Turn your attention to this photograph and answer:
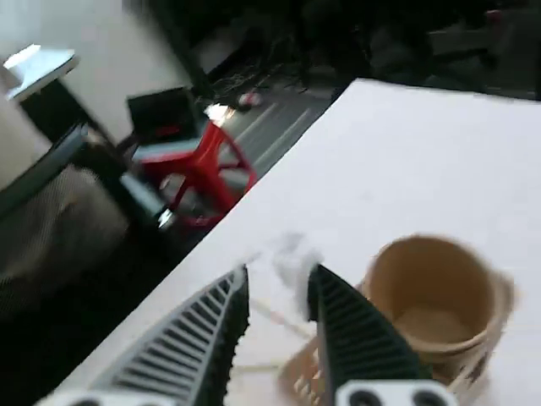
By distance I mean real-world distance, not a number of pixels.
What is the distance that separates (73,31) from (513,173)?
209.0cm

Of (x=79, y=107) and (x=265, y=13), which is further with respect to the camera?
(x=265, y=13)

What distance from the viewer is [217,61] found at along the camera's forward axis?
2549mm

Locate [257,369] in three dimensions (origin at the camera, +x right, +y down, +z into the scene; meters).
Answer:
(-0.014, 0.168, 0.390)

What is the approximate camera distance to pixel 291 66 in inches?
96.68

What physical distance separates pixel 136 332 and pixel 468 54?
2008mm

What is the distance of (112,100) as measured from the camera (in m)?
2.129

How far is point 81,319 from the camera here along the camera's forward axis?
0.683m

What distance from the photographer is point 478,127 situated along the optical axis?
1.714 feet

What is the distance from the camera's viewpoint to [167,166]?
1.329 meters

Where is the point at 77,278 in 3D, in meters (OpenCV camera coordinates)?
(-0.336, 0.130, 0.666)

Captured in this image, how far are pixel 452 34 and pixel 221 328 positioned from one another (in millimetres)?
2460

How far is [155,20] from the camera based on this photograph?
2.186 meters

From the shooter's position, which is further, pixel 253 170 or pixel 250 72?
pixel 250 72

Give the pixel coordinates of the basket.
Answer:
[435,292]

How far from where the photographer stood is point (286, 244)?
1.601ft

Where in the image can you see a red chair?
(203, 173)

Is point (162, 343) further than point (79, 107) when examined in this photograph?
No

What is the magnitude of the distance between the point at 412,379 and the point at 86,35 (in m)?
2.285
